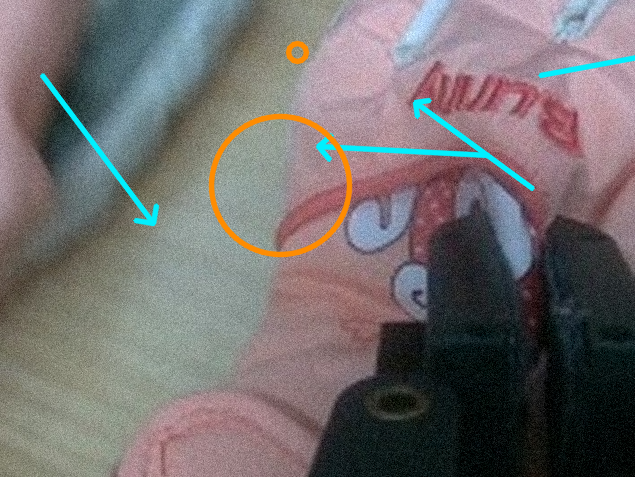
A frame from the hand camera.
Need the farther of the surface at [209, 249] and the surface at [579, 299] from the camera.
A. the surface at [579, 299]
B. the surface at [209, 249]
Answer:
B. the surface at [209, 249]
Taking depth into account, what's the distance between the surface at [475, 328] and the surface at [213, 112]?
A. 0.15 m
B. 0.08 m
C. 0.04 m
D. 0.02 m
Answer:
A. 0.15 m
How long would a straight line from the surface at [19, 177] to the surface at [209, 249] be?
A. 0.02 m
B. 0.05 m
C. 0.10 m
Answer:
B. 0.05 m
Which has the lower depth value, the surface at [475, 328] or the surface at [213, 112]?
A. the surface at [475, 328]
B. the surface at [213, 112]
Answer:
A. the surface at [475, 328]
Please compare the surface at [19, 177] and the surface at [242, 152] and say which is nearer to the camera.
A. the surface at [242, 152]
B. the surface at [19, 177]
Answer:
B. the surface at [19, 177]
